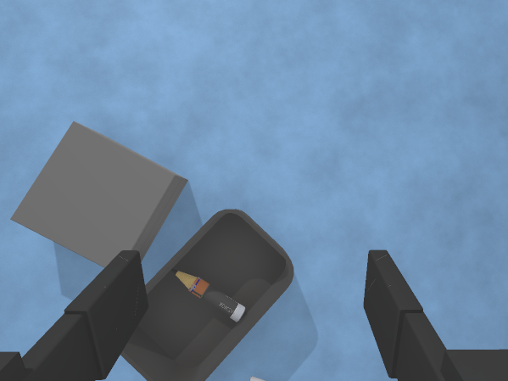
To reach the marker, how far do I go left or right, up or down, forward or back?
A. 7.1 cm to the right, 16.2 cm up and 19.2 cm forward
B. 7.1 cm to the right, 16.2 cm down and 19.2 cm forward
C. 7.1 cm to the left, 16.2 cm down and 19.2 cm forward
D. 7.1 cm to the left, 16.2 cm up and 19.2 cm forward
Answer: C
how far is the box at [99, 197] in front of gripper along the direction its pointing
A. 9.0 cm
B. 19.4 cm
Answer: B
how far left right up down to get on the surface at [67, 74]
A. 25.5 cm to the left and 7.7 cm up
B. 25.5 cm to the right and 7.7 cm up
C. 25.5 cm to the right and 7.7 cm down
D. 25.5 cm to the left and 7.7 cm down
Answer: A
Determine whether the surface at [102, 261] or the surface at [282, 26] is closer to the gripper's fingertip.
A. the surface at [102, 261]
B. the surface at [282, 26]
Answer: A
